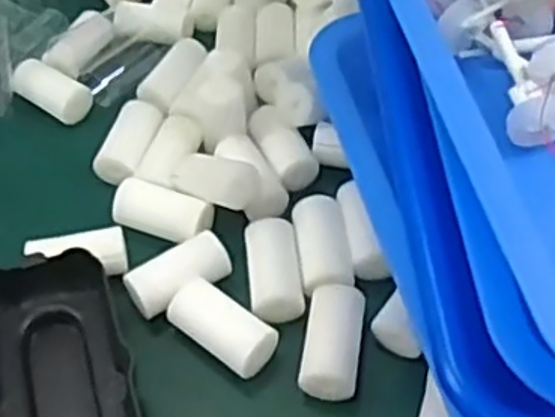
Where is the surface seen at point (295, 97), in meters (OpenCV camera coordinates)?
(0.008, -0.051, 0.393)

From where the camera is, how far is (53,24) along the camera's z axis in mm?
469

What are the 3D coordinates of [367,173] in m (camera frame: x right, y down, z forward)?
(0.033, -0.013, 0.319)

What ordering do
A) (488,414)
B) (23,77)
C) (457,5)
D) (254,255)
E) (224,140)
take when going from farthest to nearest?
(23,77) > (224,140) > (254,255) > (457,5) > (488,414)

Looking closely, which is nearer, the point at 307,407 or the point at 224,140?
the point at 307,407

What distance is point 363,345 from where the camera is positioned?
33.6 cm

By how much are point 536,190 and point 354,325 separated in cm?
8.6

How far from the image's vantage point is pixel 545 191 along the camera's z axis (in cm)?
29.3

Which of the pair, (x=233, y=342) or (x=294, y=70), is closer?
(x=233, y=342)

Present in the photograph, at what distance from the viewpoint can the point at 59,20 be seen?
18.55 inches

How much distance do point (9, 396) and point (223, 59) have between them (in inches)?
6.93

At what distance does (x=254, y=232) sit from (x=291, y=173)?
38 mm

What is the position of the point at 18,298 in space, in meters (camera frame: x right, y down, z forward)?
(-0.103, 0.036, 0.340)

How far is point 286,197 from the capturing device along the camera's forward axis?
378 millimetres

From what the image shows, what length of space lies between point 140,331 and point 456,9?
0.172 meters

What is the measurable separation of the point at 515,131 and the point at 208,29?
224 millimetres

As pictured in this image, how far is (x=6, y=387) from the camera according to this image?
316mm

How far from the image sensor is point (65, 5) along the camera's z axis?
491 millimetres

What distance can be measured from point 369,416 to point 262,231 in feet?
0.282

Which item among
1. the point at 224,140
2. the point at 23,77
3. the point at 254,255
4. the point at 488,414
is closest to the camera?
the point at 488,414

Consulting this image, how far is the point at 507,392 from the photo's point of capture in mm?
259

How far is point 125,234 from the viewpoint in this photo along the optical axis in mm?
372

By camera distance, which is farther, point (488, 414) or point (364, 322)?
point (364, 322)
